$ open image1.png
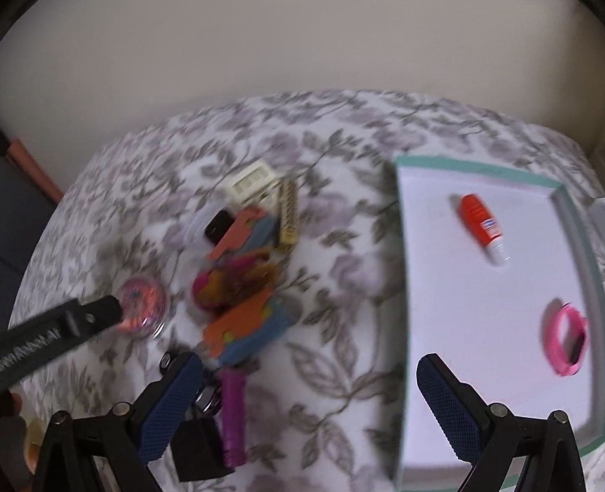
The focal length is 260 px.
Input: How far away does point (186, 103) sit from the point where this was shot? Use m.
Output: The z-distance from the camera to point (186, 103) is 0.495 m.
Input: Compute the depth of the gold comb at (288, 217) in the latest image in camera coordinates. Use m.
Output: The range from the camera to the gold comb at (288, 217) in the latest image is 0.238 m.
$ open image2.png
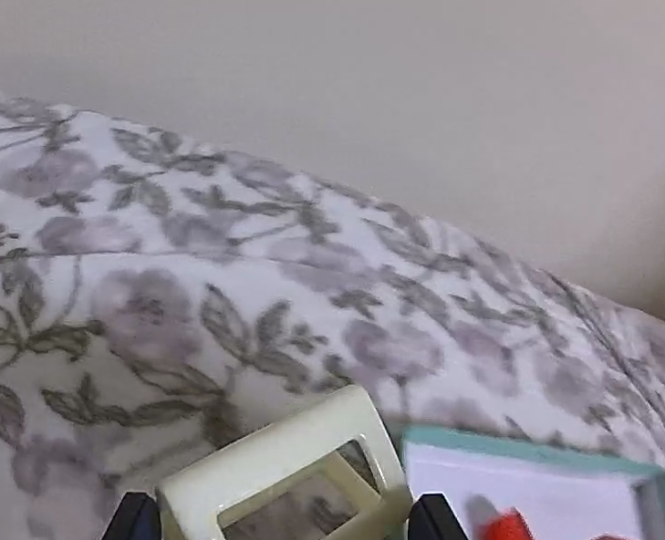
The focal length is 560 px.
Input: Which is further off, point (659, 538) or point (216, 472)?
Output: Ranking point (659, 538) and point (216, 472) by depth, the farther comes out as point (659, 538).
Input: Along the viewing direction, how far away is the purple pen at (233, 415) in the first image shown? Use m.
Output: Measured from the camera, the purple pen at (233, 415) in the first image shown is 0.159 m away.
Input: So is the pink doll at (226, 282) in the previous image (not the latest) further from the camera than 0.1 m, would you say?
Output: yes
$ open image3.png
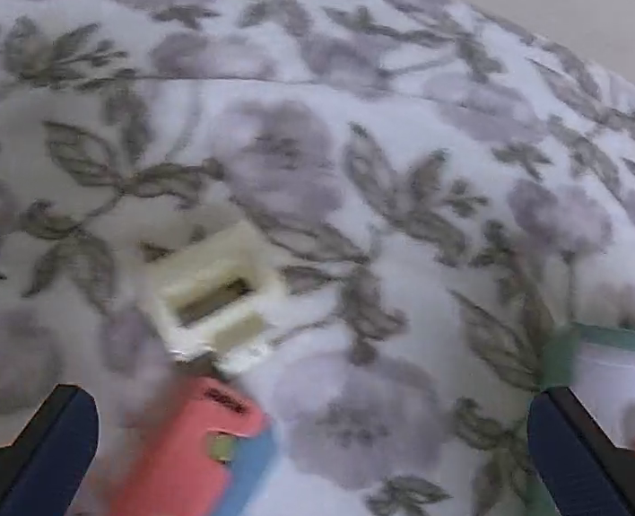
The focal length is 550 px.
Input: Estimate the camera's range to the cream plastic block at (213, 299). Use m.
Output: From the viewpoint of this photo, the cream plastic block at (213, 299) is 0.205 m away.
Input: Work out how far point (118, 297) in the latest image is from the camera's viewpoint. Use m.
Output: The camera is separated from point (118, 297) in the latest image by 0.221 m.
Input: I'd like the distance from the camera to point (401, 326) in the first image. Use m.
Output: Judging by eye, point (401, 326) in the first image is 0.185 m from the camera.
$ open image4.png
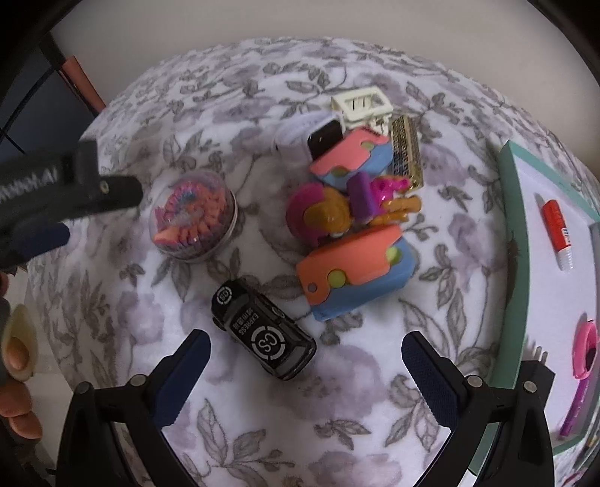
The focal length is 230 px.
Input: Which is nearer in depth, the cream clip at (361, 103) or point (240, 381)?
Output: Of the cream clip at (361, 103) and point (240, 381), the one in front from the camera's view is point (240, 381).
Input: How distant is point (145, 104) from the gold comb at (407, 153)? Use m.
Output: A straight line from the gold comb at (407, 153) to point (145, 104) would be 0.458 m long.
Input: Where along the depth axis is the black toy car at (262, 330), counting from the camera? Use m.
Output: The range from the camera to the black toy car at (262, 330) is 0.119 m.
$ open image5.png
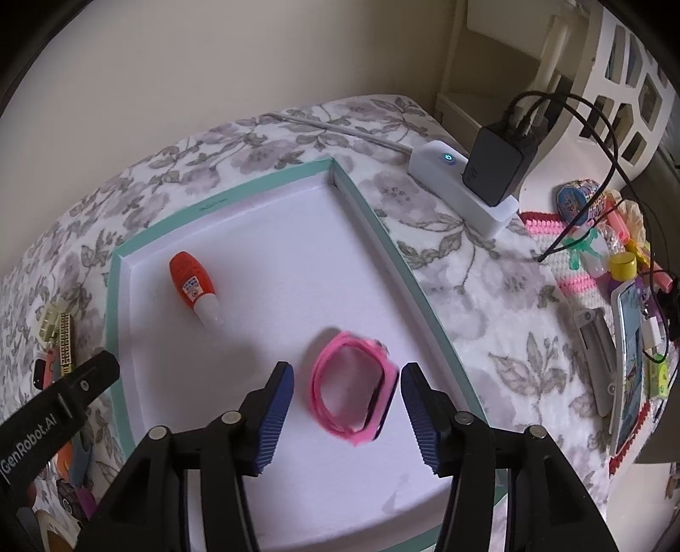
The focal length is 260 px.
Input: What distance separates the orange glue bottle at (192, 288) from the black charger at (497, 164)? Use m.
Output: The distance separating the orange glue bottle at (192, 288) and the black charger at (497, 164) is roughly 0.248 m.
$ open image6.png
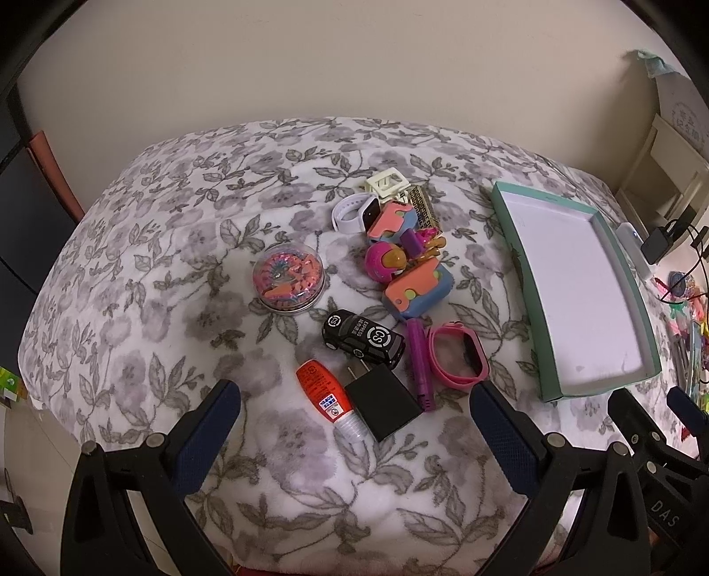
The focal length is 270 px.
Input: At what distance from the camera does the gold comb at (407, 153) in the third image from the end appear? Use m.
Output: In camera coordinates, the gold comb at (407, 153) in the third image from the end has a depth of 0.151 m.
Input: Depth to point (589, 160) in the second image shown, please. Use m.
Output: The camera depth at point (589, 160) in the second image shown is 0.455 m.
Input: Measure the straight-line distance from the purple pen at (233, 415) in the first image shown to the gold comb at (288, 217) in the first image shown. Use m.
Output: The 3D distance between the purple pen at (233, 415) in the first image shown and the gold comb at (288, 217) in the first image shown comes to 0.175 m.
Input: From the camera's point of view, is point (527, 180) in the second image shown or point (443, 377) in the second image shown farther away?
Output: Between point (527, 180) in the second image shown and point (443, 377) in the second image shown, the one that lies farther from the camera is point (527, 180) in the second image shown.
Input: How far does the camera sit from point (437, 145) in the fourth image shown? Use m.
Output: The photo places point (437, 145) in the fourth image shown at a depth of 0.174 m.
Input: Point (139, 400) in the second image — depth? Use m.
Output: Point (139, 400) in the second image appears at a camera distance of 0.276 m.
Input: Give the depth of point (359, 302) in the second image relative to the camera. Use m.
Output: In camera coordinates, point (359, 302) in the second image has a depth of 0.382 m.
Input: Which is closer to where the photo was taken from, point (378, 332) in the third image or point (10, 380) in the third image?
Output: Of point (378, 332) in the third image and point (10, 380) in the third image, nearest the camera position is point (10, 380) in the third image.
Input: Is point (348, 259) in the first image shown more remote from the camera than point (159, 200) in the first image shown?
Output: no
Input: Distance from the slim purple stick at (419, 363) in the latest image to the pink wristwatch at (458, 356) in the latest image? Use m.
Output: The distance separating the pink wristwatch at (458, 356) in the latest image and the slim purple stick at (419, 363) in the latest image is roughly 0.047 m.
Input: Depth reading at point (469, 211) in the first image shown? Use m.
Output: Point (469, 211) in the first image shown is at a depth of 0.206 m.
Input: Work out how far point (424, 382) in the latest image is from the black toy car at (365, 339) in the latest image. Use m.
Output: As the crow flies, point (424, 382) in the latest image to the black toy car at (365, 339) in the latest image is 0.059 m.
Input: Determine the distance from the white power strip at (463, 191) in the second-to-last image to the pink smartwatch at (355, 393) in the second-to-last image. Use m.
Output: The segment joining the white power strip at (463, 191) in the second-to-last image and the pink smartwatch at (355, 393) in the second-to-last image has a length of 0.192 m.
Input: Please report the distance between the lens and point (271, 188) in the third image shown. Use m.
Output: The distance from the camera to point (271, 188) in the third image shown is 0.257 m.
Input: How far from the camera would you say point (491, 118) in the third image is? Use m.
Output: The distance from the camera to point (491, 118) in the third image is 0.304 m.
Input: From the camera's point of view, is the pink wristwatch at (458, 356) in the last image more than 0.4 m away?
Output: no
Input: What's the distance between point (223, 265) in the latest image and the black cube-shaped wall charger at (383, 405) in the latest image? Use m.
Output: The straight-line distance between point (223, 265) in the latest image and the black cube-shaped wall charger at (383, 405) in the latest image is 0.235 m.
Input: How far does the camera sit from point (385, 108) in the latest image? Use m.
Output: The camera depth at point (385, 108) in the latest image is 0.453 m.
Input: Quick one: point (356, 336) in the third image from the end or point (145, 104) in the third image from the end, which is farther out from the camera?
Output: Of point (145, 104) in the third image from the end and point (356, 336) in the third image from the end, the one farther from the camera is point (145, 104) in the third image from the end.
